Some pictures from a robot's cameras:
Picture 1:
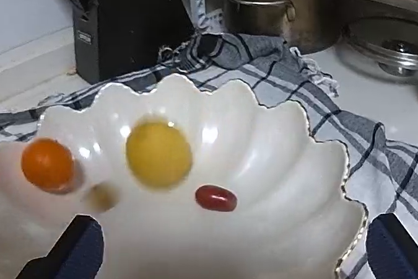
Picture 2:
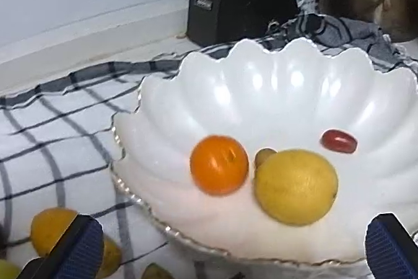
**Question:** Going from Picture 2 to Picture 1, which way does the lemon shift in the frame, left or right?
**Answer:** left

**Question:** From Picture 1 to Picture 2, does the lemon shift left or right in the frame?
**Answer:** right

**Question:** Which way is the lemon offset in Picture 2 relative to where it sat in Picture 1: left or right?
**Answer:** right

